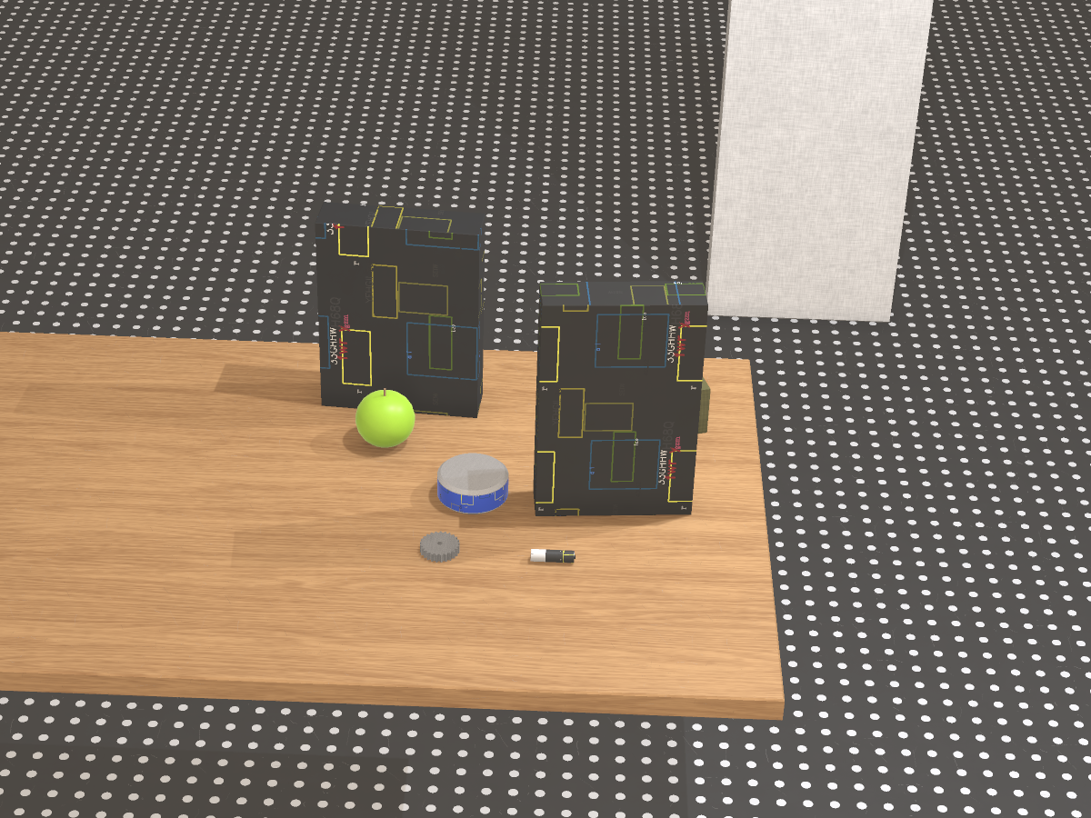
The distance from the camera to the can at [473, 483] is 2.52 m.
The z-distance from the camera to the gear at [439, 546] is 2.45 m.
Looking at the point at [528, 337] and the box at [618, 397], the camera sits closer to the box at [618, 397].
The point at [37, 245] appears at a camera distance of 4.53 m.
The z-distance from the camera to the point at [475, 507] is 2.52 m.
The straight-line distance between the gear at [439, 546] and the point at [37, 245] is 2.33 m.
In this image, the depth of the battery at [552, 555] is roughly 2.44 m.
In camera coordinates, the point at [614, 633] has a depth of 2.35 m.
